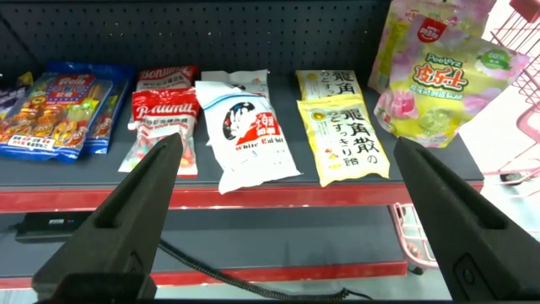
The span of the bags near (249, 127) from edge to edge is 12 centimeters.
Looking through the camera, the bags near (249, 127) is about 46 centimeters away.
